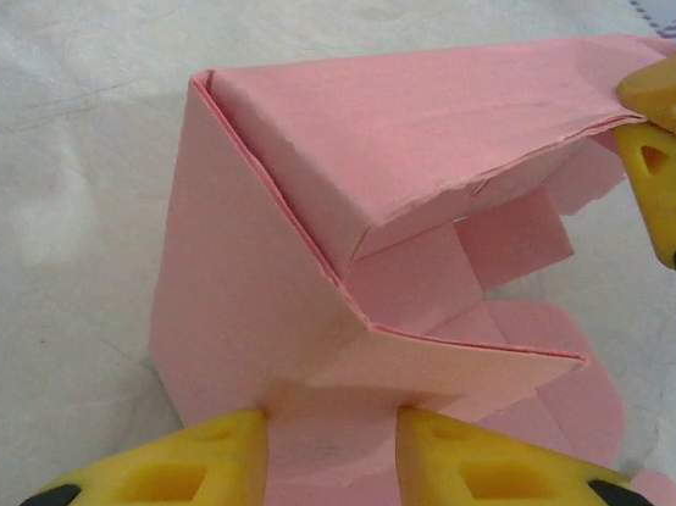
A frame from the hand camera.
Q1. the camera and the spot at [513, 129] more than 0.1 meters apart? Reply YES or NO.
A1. NO

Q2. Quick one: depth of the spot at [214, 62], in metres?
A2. 0.222

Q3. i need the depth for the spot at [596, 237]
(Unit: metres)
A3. 0.299

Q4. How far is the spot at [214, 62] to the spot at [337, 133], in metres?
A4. 0.178

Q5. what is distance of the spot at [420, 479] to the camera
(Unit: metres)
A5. 0.072

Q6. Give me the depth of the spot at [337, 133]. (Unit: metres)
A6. 0.070

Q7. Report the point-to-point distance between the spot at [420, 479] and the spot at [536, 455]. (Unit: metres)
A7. 0.017

